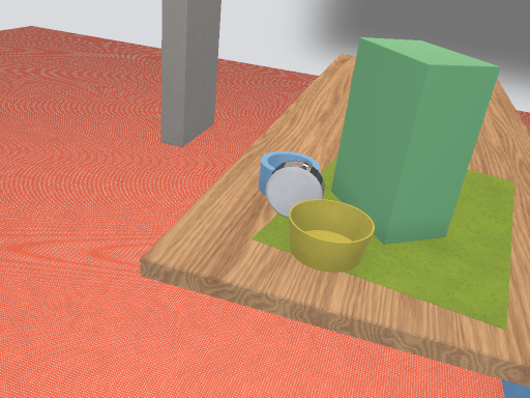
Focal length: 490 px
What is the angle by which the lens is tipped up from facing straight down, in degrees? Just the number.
63
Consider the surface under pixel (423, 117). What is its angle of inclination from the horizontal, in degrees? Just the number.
90
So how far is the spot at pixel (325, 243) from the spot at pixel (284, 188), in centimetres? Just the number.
14
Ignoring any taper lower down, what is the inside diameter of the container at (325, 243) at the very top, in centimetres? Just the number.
11
